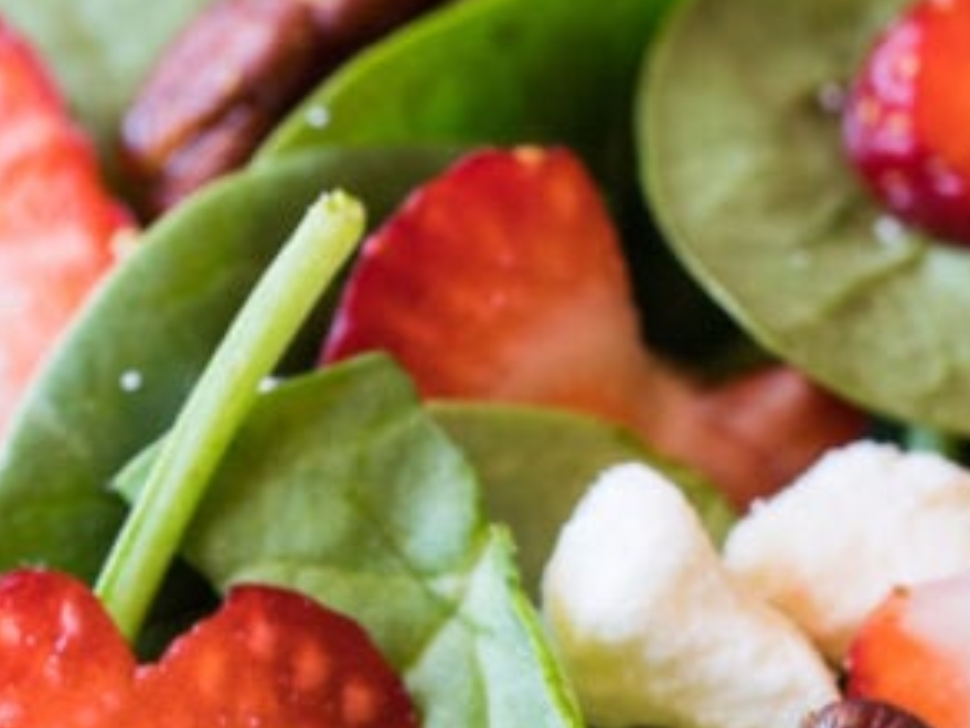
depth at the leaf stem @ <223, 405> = 320 mm
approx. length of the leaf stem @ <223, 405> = 29 mm
